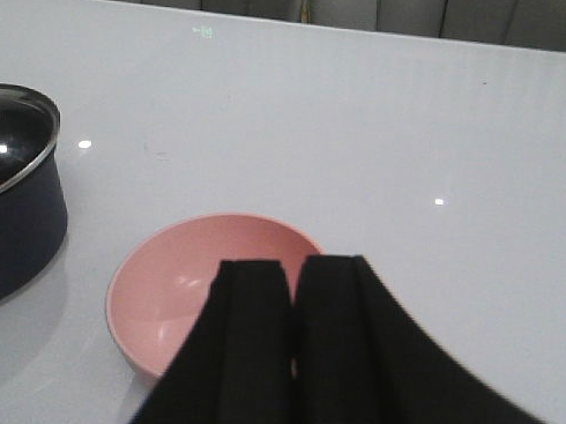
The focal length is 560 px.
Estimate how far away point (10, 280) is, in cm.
39.2
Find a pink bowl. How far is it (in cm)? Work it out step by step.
Pixel: (158, 289)
Opposite edges: (113, 333), (283, 224)
Apparent span = √((283 - 113)² + (333 - 224)²) = 202 px
Actual span ≈ 12.9 cm
Depth = focal length · actual span / apparent span = 560 · 12.9 / 202 = 35.8 cm
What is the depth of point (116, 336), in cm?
30.9
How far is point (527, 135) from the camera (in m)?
0.592
